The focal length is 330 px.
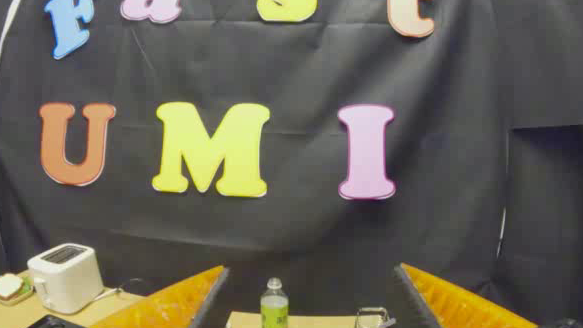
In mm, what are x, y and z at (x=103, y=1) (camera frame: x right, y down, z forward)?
(-692, -647, 870)

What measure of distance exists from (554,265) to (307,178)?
78.1 centimetres

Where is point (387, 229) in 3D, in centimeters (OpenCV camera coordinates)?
(28.5, 22.6, 91.6)

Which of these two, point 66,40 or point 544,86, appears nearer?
point 544,86

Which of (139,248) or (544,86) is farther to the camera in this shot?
(139,248)

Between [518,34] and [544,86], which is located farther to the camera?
[518,34]

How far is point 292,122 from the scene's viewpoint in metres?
0.932

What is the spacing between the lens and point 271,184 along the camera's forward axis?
3.032ft

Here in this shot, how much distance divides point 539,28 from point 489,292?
0.994m

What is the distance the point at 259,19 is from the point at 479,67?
75.8 cm

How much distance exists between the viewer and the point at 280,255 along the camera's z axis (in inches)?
36.04

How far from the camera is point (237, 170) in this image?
0.925 metres

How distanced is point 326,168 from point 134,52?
0.727 metres

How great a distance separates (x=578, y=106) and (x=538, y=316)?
0.671 m

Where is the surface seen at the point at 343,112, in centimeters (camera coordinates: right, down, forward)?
(15.2, -17.0, 91.8)

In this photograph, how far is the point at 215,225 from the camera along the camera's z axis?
91.3cm

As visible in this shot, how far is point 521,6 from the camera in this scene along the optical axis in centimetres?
73.6

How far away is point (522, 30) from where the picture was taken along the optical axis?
0.758 m

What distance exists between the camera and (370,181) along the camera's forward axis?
915 mm

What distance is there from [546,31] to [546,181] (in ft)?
1.674

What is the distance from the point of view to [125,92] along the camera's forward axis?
868 millimetres
